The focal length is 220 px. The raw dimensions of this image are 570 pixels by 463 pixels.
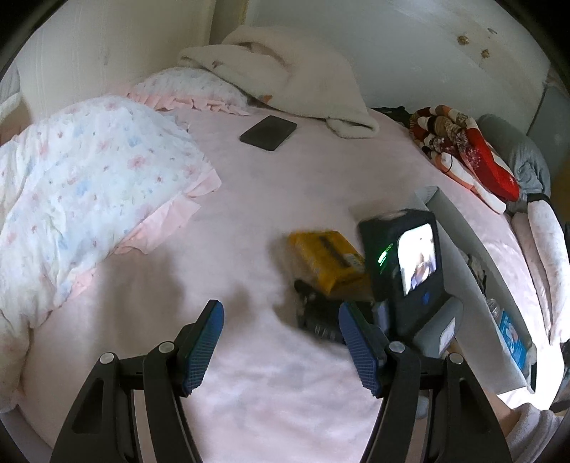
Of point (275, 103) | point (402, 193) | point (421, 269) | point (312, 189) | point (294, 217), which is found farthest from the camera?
point (275, 103)

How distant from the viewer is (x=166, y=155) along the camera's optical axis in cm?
27.7

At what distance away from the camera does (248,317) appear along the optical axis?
0.216 metres

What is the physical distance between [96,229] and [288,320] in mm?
247

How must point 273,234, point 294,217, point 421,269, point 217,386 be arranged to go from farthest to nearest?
point 294,217 → point 273,234 → point 217,386 → point 421,269

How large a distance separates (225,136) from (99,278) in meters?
0.368

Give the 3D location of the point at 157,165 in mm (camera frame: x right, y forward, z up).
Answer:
(-175, 258, 116)

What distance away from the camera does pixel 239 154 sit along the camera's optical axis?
0.384 meters

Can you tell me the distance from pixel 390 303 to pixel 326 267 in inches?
4.25

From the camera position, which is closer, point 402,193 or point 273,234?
point 273,234

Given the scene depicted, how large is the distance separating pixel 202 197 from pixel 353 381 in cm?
30.9

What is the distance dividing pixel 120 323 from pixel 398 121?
1246mm

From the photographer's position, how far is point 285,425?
0.512 ft

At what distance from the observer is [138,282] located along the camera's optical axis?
0.681 feet

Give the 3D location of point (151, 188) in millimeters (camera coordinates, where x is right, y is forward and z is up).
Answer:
(-169, 241, 76)

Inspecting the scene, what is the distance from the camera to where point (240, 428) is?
0.146 m

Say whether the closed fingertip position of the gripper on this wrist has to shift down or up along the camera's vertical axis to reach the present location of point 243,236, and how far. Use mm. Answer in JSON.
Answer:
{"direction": "up", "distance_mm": 48}

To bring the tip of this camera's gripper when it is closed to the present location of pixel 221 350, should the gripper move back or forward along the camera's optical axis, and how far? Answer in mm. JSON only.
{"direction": "forward", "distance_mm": 60}

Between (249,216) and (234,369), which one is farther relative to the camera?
(249,216)

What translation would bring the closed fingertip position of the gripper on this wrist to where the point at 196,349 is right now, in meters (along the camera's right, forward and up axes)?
(-0.033, -0.057, -0.005)

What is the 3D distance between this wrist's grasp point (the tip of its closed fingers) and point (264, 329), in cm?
9.7

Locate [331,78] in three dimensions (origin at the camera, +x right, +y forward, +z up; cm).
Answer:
(15.5, 52.2, 52.7)

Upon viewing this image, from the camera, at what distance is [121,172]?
21.7 centimetres

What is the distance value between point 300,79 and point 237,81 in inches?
7.26

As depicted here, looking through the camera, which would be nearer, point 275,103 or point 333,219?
point 333,219

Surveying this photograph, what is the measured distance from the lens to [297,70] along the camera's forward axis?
0.490 metres

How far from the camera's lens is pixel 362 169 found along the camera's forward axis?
1.438 ft
